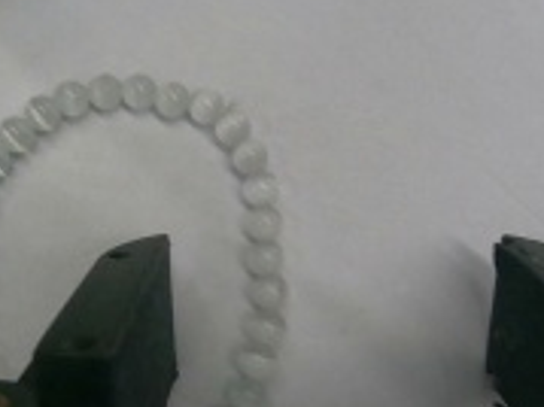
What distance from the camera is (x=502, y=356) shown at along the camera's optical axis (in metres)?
0.09

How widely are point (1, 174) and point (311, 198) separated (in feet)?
0.17

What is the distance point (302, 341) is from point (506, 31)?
6.5 centimetres

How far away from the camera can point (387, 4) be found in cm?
11.9

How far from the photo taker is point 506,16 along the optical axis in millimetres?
119

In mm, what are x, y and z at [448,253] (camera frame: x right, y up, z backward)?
(30, -9, -110)

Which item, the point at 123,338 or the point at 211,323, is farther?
the point at 211,323

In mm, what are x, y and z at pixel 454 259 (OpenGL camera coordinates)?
(30, -10, -110)

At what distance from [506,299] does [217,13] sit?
69 millimetres

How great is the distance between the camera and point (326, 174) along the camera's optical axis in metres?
0.11

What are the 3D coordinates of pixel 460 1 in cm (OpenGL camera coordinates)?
(3.3, 3.6, -12.0)

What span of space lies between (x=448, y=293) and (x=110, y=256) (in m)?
0.06

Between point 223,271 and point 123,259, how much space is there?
27 mm

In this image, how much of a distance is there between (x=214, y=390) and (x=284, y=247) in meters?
0.03

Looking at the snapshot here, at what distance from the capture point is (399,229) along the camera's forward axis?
11.1 cm

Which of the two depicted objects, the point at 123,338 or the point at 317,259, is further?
the point at 317,259

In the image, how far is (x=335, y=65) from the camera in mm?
117

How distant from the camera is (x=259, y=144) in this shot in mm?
113

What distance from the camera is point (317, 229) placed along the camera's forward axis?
0.11 m

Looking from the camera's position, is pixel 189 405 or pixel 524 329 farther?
pixel 189 405

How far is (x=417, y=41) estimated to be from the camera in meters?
0.12
